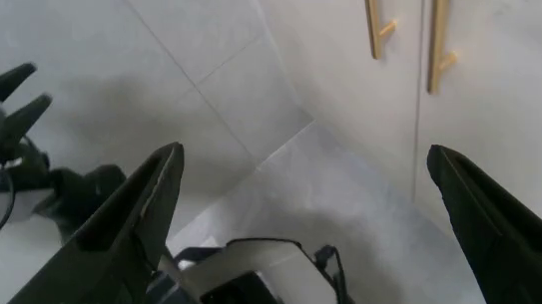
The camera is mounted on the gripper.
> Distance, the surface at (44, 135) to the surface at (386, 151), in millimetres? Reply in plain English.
distance from the surface at (44, 135) to the surface at (386, 151) is roughly 682 millimetres
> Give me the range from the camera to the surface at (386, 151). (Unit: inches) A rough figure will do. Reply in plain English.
The z-distance from the camera to the surface at (386, 151) is 26 inches.
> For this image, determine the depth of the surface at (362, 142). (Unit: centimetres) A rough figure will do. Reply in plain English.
Along the camera's viewing axis, the surface at (362, 142) is 76 centimetres out.
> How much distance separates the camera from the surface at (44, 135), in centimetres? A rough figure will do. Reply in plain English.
From where the picture was taken, the surface at (44, 135) is about 66 centimetres away.
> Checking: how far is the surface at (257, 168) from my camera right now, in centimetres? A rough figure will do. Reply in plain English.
Seen from the camera, the surface at (257, 168) lies at a depth of 107 centimetres.
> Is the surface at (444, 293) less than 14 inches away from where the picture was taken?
No
